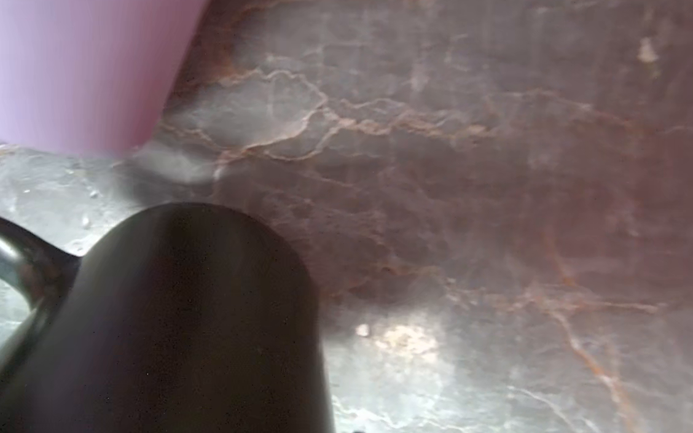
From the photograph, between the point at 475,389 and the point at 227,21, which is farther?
the point at 475,389

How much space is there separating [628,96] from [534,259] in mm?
57

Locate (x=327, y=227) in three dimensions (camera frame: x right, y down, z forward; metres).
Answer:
(-0.007, 0.004, 0.145)

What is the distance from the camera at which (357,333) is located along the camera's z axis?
5.93 inches

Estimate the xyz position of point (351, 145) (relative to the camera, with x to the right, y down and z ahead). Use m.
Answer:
(0.001, -0.022, 0.141)

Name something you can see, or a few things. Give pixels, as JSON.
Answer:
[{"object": "black mug", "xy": [155, 406]}]

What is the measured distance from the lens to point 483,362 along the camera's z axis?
0.501 feet

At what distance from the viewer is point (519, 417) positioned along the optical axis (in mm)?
156

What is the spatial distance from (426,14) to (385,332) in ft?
0.332

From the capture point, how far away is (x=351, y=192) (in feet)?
0.469

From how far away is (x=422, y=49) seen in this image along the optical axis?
0.449 ft

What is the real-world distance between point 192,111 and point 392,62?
2.71 inches

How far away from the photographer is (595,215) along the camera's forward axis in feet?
0.478

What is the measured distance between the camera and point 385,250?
0.146 meters

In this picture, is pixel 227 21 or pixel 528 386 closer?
pixel 227 21

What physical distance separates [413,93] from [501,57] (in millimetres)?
30

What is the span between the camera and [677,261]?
0.149 metres
